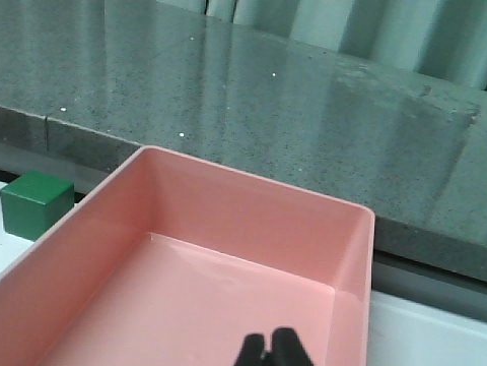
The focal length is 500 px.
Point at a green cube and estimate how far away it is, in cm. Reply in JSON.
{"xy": [37, 198], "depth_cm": 47.8}
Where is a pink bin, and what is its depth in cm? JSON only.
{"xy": [101, 343], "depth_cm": 41.1}
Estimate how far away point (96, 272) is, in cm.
45.0
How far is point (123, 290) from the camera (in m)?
0.467
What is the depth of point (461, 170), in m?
0.642
